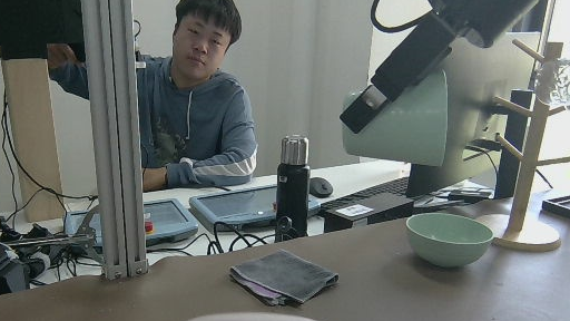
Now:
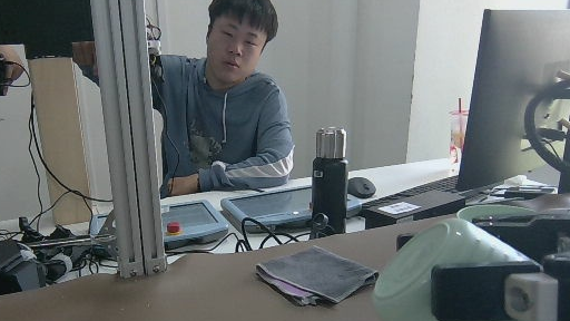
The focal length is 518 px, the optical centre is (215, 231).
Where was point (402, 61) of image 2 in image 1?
[358, 63]
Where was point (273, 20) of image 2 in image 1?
[237, 23]
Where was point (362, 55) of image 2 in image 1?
[320, 54]
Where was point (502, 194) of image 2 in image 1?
[446, 196]
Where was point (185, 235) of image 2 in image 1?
[158, 234]
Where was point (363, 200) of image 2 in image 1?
[321, 199]
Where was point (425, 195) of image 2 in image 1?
[378, 197]
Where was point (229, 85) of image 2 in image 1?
[194, 83]
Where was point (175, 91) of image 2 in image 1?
[143, 89]
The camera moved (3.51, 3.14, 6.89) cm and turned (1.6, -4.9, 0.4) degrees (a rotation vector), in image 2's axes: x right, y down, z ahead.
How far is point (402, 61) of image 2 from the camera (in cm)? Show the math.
In image 1: (358, 63)
Lens distortion: small
Corrected for the turn = (358, 63) rotated by (-1.6, 4.9, -0.4) degrees = (404, 73)
Parallax in y = 73 − 61 = 12 px
Pixels from centre = 73 − 231 = -158 px
Depth = (focal length × move down − pixels from centre × move ahead) / parallax = (518 × 3.14 − (-158) × 6.89) / 12 = (1626.52 − (-1088.62)) / 12 = 2715.14 / 12 = 226.3 cm
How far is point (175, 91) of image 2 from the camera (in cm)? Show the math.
In image 1: (143, 89)
Lens distortion: small
Corrected for the turn = (143, 89) rotated by (-1.6, 4.9, -0.4) degrees = (187, 106)
Parallax in y = 106 − 91 = 15 px
Pixels from centre = 106 − 231 = -125 px
Depth = (focal length × move down − pixels from centre × move ahead) / parallax = (518 × 3.14 − (-125) × 6.89) / 15 = (1626.52 − (-861.25)) / 15 = 2487.77 / 15 = 165.9 cm
